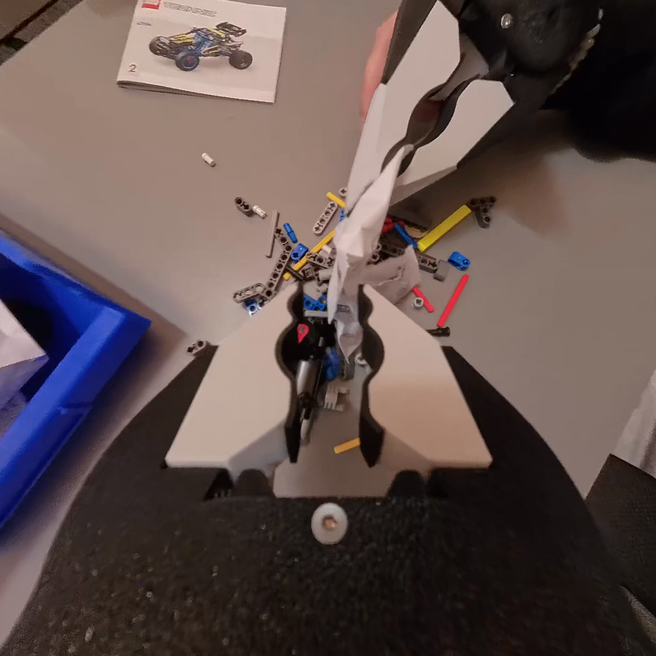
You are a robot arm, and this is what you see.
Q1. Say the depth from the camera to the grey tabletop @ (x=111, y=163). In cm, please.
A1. About 24.3 centimetres.

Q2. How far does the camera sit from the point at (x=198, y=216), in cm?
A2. About 23.8 centimetres.

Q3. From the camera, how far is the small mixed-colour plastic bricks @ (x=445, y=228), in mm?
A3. About 232 millimetres.

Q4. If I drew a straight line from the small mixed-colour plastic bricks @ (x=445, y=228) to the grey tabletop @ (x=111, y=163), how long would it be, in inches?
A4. About 10.9 inches.

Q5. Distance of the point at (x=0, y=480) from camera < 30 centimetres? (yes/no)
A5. Yes.

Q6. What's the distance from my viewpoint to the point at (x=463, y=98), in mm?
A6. About 151 millimetres.

